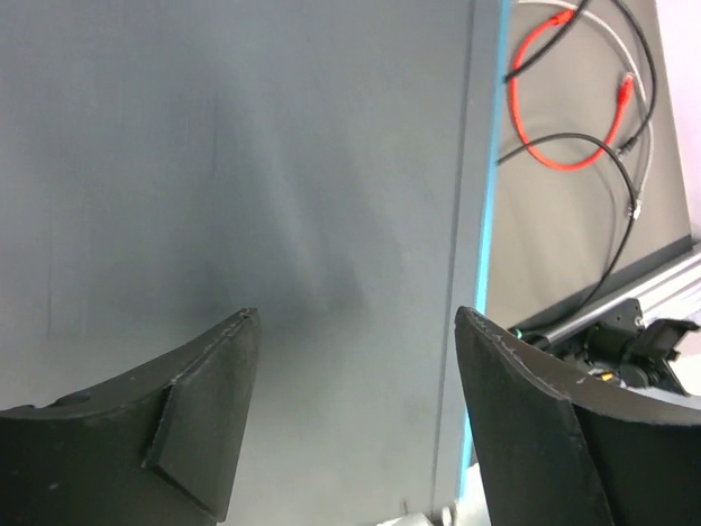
Checking the spot at x=547, y=73 against the spot at x=98, y=300, the farther from the camera turns out to be the spot at x=547, y=73.
In this photo, of the spot at x=210, y=174 and the spot at x=577, y=90, the one closer to the camera is the spot at x=210, y=174.
Going straight from the spot at x=577, y=90 to the spot at x=471, y=219 covers 0.53 m.
In camera coordinates, the spot at x=663, y=72 has a depth of 0.65 m.
